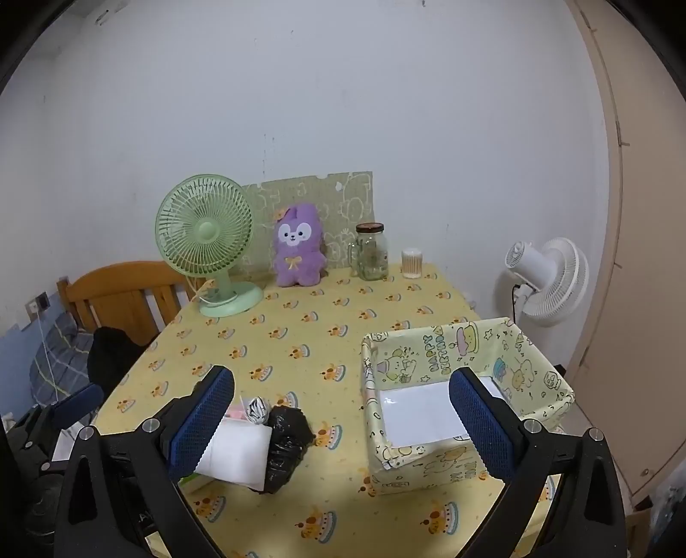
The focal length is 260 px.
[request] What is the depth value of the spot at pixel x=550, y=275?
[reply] Approximately 592 millimeters
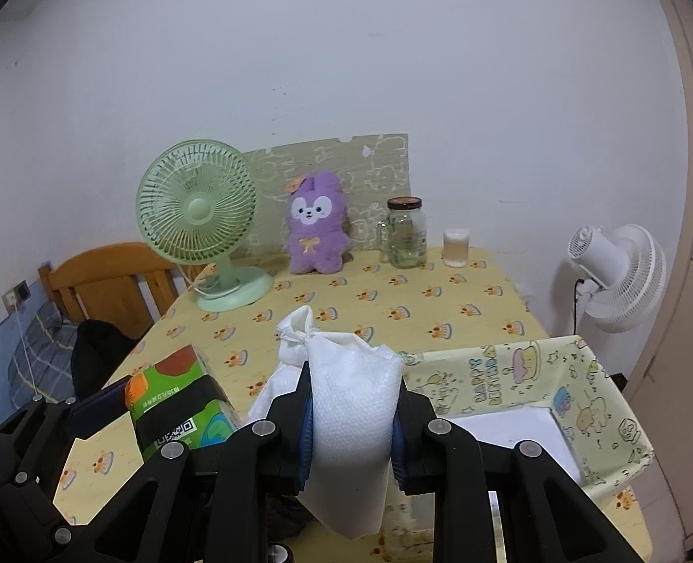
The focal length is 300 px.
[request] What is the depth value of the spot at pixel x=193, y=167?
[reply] Approximately 407 millimeters
